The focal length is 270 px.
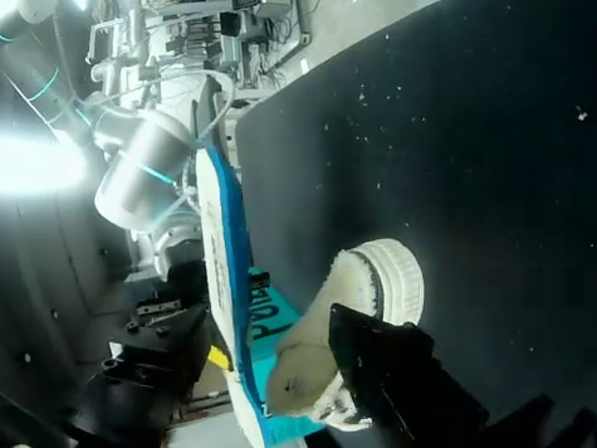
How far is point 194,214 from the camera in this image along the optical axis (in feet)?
1.204

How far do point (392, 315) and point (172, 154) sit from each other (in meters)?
0.330

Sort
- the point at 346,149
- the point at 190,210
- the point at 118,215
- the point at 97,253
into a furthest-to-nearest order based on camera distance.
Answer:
the point at 97,253 > the point at 190,210 > the point at 118,215 > the point at 346,149

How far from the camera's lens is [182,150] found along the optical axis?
13.36 inches

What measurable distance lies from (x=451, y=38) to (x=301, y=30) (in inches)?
68.85

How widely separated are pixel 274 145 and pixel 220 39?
10.256ft

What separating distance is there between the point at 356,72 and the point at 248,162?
0.445 m

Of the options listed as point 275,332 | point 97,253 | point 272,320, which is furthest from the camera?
point 97,253

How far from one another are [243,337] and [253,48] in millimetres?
2995

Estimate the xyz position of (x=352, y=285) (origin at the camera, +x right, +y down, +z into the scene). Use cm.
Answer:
(4.1, 4.6, 19.2)

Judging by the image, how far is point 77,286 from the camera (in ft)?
10.076

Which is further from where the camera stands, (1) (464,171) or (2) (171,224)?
(2) (171,224)

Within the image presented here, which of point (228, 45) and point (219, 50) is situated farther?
point (219, 50)

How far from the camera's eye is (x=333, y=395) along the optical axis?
0.176 meters

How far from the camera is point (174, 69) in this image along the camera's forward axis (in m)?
3.074

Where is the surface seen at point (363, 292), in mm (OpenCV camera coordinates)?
(47, 49, 182)

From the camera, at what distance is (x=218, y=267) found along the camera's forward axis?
12.2 cm

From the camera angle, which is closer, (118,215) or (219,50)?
(118,215)

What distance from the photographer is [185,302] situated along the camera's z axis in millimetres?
217

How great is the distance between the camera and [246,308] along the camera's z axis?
0.371ft

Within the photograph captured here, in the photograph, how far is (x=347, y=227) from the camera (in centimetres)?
27.5

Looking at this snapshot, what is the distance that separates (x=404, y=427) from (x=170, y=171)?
37.7 centimetres

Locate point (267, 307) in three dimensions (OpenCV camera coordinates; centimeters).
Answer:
(-6.2, 17.2, 52.2)
